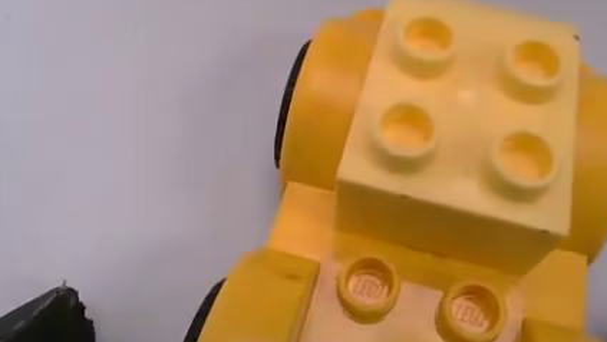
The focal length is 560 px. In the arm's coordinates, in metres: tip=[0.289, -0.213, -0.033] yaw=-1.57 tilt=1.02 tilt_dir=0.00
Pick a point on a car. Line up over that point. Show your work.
Car: pixel (386, 256)
Spot straight below the gripper: (358, 322)
Offset right in the image ~ 0.004 m
Offset up in the image ~ 0.007 m
Image right, in the arm's axes = (cos(yaw), sin(yaw)) = (cos(-1.57), sin(-1.57)) = (0.001, -1.000)
Image up, in the arm's axes = (-sin(yaw), cos(yaw)) = (1.000, 0.001)
Move = offset right * image right + offset up * image up = 0.004 * (0.001, -1.000) + 0.007 * (1.000, 0.001) = (0.007, -0.004) m
New position = tip + move = (0.289, -0.213) + (0.007, -0.004) = (0.296, -0.217) m
Length of the move = sqrt(0.007**2 + (-0.004)**2) = 0.008 m
Lined up to begin with (within 0.02 m)? 0.008 < 0.02, so yes
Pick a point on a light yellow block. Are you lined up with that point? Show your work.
Light yellow block: pixel (467, 107)
Spot straight below the gripper: (358, 322)
Offset right in the image ~ 0.016 m
Offset up in the image ~ 0.022 m
Image right, in the arm's axes = (cos(yaw), sin(yaw)) = (cos(-1.57), sin(-1.57)) = (0.001, -1.000)
Image up, in the arm's axes = (-sin(yaw), cos(yaw)) = (1.000, 0.001)
Move = offset right * image right + offset up * image up = 0.016 * (0.001, -1.000) + 0.022 * (1.000, 0.001) = (0.022, -0.016) m
New position = tip + move = (0.289, -0.213) + (0.022, -0.016) = (0.311, -0.229) m
Length of the move = sqrt(0.022**2 + (-0.016)**2) = 0.027 m
Lined up (within 0.02 m)? 0.027 >= 0.02, so no
